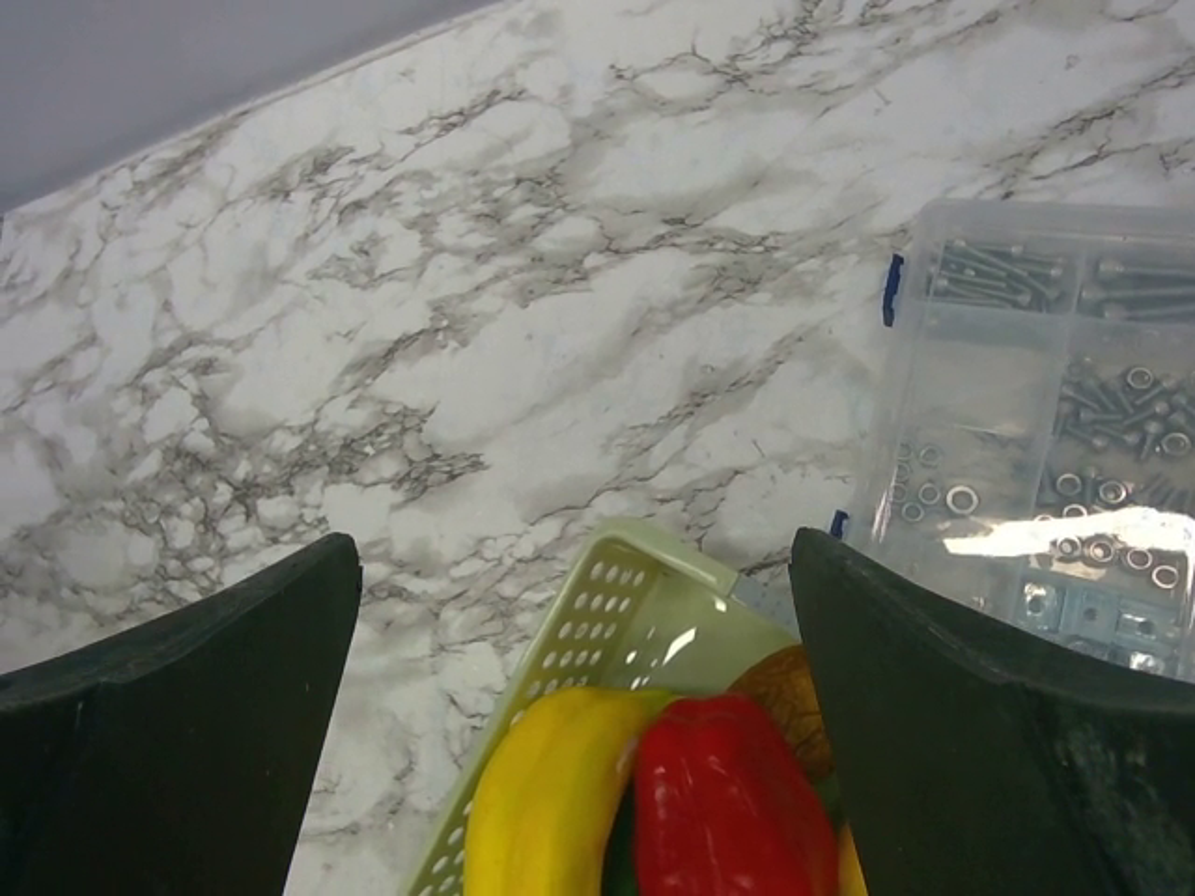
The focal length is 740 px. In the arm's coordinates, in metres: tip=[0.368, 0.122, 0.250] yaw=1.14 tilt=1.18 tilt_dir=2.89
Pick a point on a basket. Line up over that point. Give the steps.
Basket: at (607, 598)
Spot straight below the gripper: (740, 597)
Offset right in the image: about -0.071 m
Offset up in the image: about 0.005 m
Image right, in the arm's axes = (cos(yaw), sin(yaw)) = (cos(1.14), sin(1.14)) = (0.418, 0.909)
Image up, in the arm's axes = (-sin(yaw), cos(yaw)) = (-0.909, 0.418)
Move = offset right * image right + offset up * image up = -0.071 * (0.418, 0.909) + 0.005 * (-0.909, 0.418) = (-0.034, -0.062) m
Goal = tip + move = (0.368, 0.122) + (-0.034, -0.062) = (0.334, 0.060) m
Distance to move = sqrt((-0.034)^2 + (-0.062)^2) = 0.071 m
Lined up to begin with (within 0.02 m)? 0.071 >= 0.02, so no
